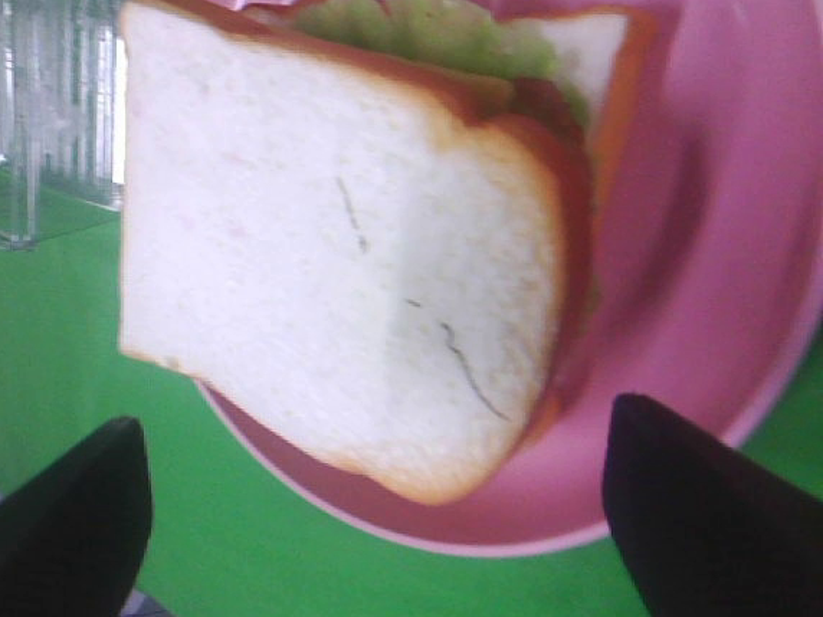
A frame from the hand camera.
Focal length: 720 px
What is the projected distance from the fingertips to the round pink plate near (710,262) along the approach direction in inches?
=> Along the gripper's pointing direction, the round pink plate lies ahead of the fingertips by 2.0 in.
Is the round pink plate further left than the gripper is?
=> No
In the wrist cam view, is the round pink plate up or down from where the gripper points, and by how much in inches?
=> In the gripper's frame, the round pink plate's up/down displacement from the approach line is 0.6 in up.
